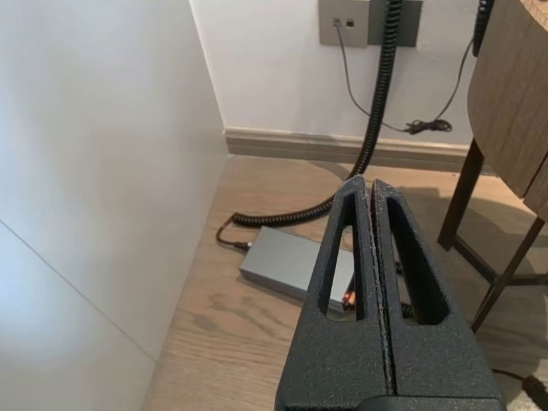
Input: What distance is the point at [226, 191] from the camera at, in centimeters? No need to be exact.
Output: 95 centimeters.
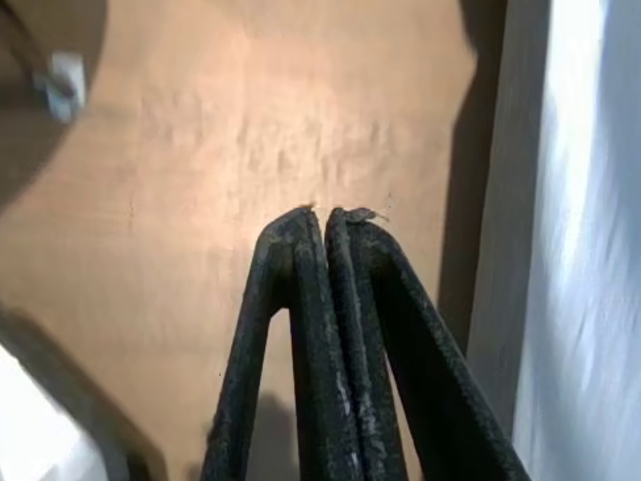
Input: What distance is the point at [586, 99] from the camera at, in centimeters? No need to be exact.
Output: 43 centimeters.
